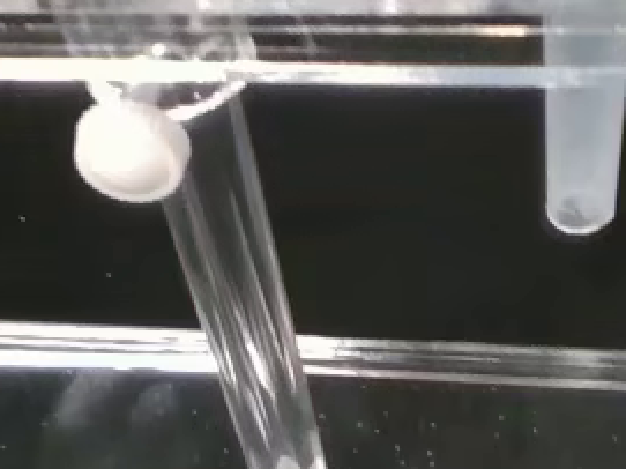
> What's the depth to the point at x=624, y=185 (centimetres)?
about 36.3 centimetres
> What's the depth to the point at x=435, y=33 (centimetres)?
about 14.2 centimetres
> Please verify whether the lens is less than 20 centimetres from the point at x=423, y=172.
no
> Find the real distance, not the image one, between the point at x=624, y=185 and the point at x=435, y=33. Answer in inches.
about 9.1 inches
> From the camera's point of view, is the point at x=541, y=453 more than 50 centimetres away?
no
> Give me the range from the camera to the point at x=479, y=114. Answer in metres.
about 0.386 metres
